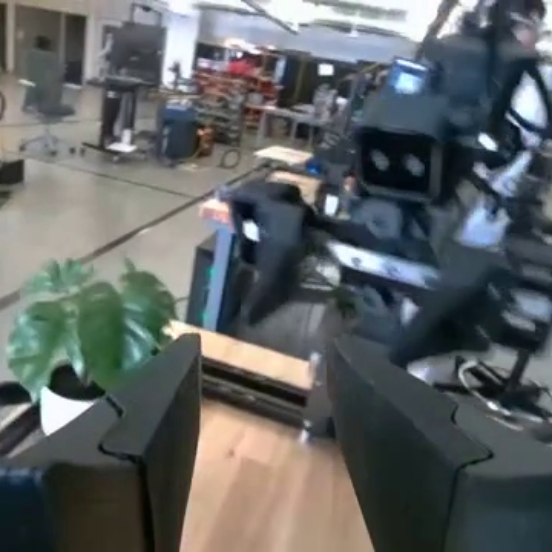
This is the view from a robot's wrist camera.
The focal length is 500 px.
Question: Determine whether the potted plant @ column 88, row 330 is within 30 cm of the end-effector fingertips.
Answer: No

